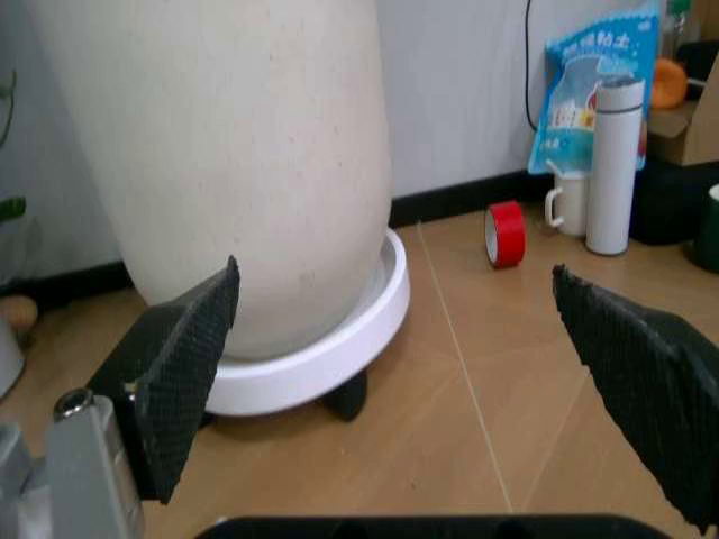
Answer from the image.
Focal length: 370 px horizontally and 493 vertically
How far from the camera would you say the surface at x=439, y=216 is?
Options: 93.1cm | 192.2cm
93.1cm
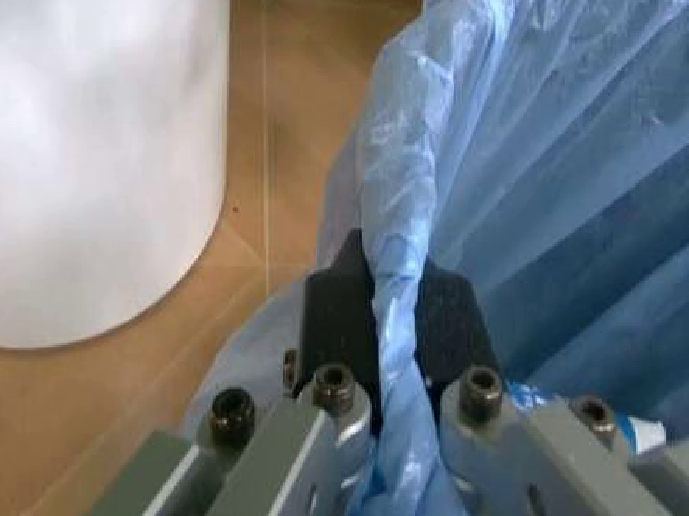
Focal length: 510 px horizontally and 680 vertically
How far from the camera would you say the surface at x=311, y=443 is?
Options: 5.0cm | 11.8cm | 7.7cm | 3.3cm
7.7cm
